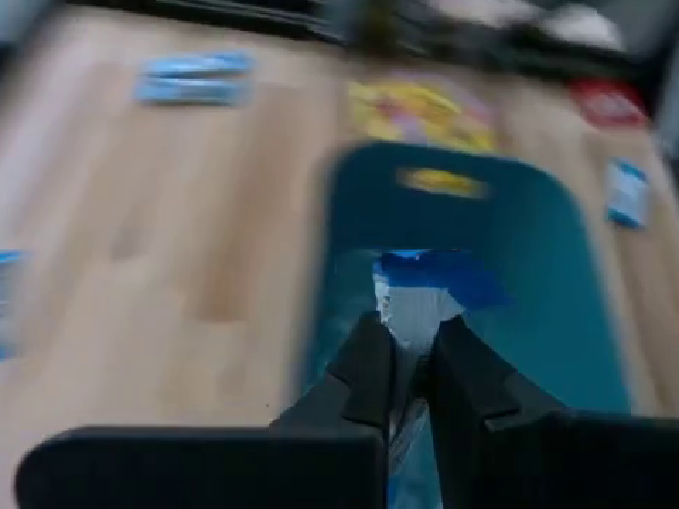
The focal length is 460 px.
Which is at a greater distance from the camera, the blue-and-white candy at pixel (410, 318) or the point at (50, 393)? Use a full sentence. Ranking the blue-and-white candy at pixel (410, 318) and the point at (50, 393) by depth, the farther comes out as the point at (50, 393).
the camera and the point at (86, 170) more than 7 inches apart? Yes
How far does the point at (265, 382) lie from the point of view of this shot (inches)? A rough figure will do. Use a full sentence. The point at (265, 382) has a depth from the camera of 14 inches.
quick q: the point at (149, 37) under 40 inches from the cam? Yes
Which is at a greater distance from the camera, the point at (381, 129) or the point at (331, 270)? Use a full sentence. Of the point at (381, 129) and the point at (331, 270), the more distant from the viewpoint is the point at (381, 129).
